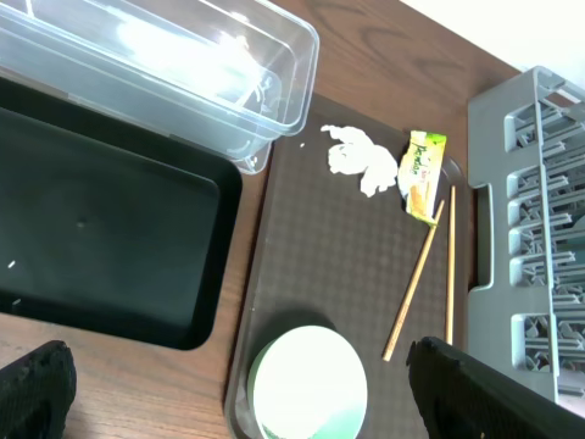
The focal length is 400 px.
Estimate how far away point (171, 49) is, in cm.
44.6
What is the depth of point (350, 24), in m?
0.56
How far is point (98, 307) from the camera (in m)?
0.35
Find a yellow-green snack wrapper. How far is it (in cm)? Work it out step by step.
Pixel: (422, 160)
Edges: (414, 216), (425, 131)
Span in pixels = √((425 − 414)² + (216 − 131)²) = 86 px
Physical span ≈ 11.6 cm
Depth = focal length × physical span / span in pixels = 400 × 11.6 / 86 = 54.0 cm
